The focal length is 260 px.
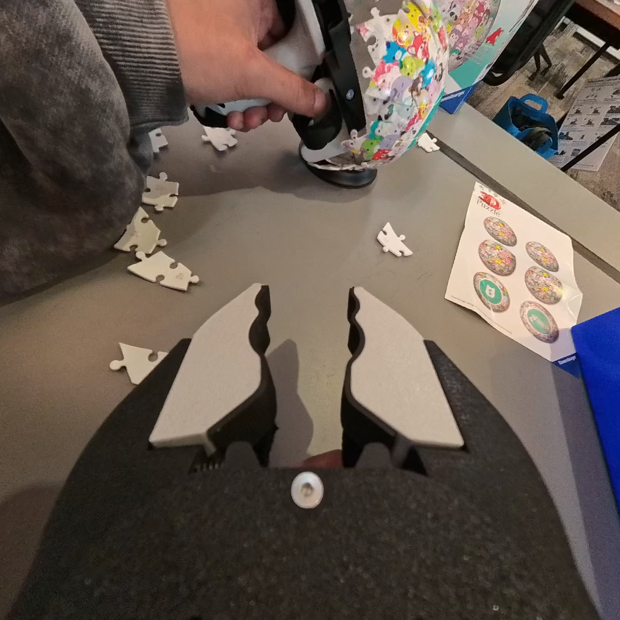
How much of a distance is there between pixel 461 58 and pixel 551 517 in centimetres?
52.6

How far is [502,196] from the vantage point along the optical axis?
347 millimetres

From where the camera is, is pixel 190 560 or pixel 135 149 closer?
pixel 190 560

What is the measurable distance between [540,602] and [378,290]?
0.203 meters

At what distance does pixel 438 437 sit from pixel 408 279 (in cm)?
20.1

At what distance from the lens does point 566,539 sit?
47mm

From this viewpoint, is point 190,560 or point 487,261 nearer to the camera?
point 190,560

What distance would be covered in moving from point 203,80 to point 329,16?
0.087 metres

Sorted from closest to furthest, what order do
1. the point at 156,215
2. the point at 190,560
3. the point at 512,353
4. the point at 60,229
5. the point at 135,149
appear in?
1. the point at 190,560
2. the point at 60,229
3. the point at 135,149
4. the point at 156,215
5. the point at 512,353

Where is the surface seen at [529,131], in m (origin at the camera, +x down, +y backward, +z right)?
(-0.968, -1.409, 1.187)

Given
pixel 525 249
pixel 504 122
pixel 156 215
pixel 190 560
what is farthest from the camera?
pixel 504 122

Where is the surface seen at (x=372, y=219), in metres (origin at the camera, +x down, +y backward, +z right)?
(-0.092, -0.265, 0.063)

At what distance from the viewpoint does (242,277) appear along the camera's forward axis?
201 millimetres

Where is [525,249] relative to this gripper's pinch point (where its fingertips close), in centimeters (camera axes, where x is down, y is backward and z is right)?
(-6.1, -16.6, 25.7)

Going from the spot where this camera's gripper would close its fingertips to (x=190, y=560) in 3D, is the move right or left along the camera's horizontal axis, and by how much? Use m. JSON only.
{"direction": "left", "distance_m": 0.018}

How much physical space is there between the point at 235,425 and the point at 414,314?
0.200 m

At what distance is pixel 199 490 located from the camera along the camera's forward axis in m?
0.049

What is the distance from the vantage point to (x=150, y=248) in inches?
7.49

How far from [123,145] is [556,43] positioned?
224.35 inches

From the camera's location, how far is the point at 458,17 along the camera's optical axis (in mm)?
340

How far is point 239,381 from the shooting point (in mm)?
75

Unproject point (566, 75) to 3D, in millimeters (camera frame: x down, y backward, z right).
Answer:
(-2665, -2958, 2922)

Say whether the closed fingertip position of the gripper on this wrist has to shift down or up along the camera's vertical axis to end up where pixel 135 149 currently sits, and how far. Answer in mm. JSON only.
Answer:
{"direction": "up", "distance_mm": 91}

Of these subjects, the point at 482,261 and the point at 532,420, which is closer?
the point at 532,420

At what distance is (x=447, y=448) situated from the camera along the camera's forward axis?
0.198ft

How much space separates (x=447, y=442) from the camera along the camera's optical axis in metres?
0.061

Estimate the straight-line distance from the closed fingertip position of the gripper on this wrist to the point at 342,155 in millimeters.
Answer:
144
